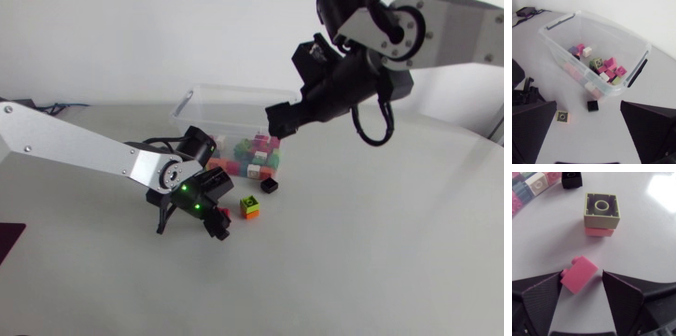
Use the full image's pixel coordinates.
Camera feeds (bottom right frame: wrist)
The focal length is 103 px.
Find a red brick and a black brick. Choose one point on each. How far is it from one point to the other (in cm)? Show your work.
Red brick: at (578, 274), depth ~ 9.3 cm
Black brick: at (571, 178), depth ~ 13.2 cm
Gap across the image ~ 12.8 cm
Depth gap = 13.2 - 9.3 = 3.9 cm
Total distance = sqrt(gap across the image**2 + depth gap**2) = sqrt(12.8**2 + 3.9**2) = 13.4 cm
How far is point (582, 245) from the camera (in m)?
0.126
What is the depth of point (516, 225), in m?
0.142
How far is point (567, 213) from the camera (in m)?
0.140
